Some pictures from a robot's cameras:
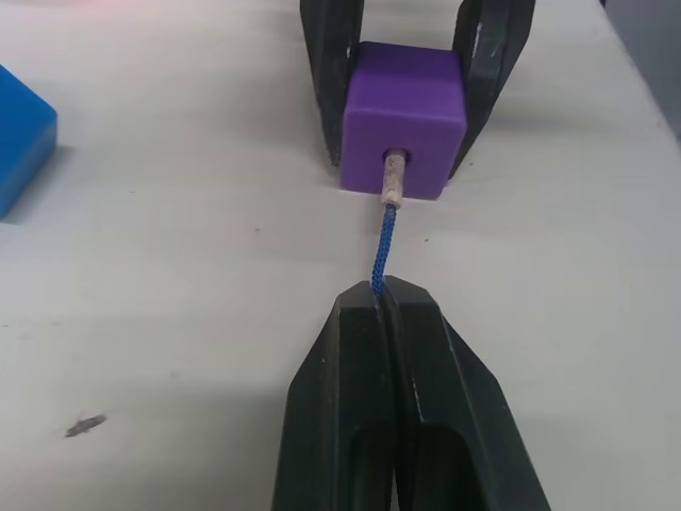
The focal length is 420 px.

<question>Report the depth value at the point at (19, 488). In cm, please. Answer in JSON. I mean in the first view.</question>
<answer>{"value_cm": 9}</answer>
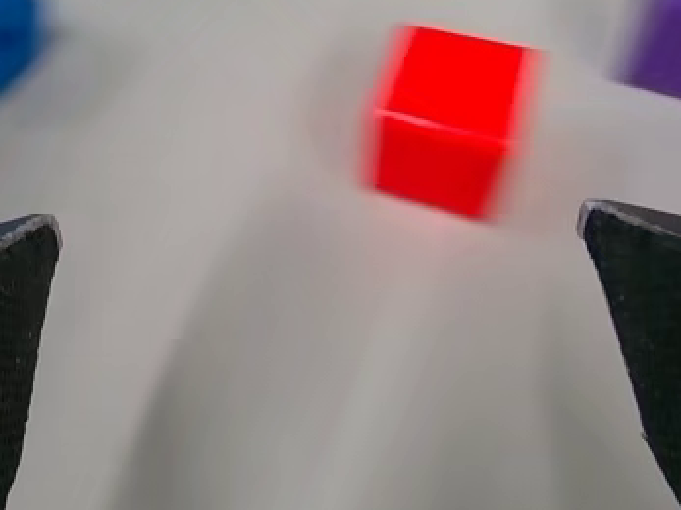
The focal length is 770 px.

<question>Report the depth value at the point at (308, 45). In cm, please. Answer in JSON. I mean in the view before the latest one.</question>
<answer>{"value_cm": 11}</answer>
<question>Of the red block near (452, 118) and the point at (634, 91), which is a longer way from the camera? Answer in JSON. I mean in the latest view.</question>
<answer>{"value": "point at (634, 91)"}</answer>
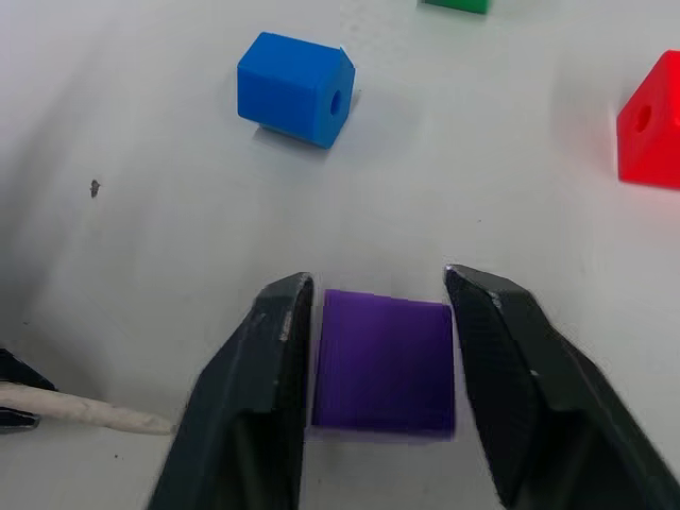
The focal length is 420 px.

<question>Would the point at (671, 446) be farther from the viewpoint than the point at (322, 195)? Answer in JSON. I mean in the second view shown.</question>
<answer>{"value": false}</answer>
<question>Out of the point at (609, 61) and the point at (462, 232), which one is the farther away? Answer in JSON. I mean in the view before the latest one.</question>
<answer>{"value": "point at (609, 61)"}</answer>
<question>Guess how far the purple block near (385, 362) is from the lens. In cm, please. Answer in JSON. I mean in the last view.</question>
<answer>{"value_cm": 9}</answer>
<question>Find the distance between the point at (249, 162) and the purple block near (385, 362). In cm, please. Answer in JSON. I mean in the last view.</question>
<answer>{"value_cm": 9}</answer>
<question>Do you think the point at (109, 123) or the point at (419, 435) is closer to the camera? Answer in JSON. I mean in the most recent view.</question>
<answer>{"value": "point at (419, 435)"}</answer>
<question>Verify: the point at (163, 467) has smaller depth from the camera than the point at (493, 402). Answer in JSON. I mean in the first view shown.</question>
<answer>{"value": false}</answer>
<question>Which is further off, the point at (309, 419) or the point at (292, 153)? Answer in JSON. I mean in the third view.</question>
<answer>{"value": "point at (292, 153)"}</answer>
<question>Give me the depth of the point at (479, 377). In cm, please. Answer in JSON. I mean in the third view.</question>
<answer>{"value_cm": 8}</answer>
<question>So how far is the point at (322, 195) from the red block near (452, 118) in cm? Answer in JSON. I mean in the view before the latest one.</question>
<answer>{"value_cm": 4}</answer>
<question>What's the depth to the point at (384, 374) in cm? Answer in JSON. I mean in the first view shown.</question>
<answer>{"value_cm": 6}</answer>
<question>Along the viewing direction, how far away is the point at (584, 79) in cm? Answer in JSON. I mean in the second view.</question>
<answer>{"value_cm": 20}</answer>
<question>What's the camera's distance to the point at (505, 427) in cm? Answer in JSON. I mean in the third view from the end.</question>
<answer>{"value_cm": 6}</answer>
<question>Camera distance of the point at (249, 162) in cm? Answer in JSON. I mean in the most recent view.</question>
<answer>{"value_cm": 15}</answer>
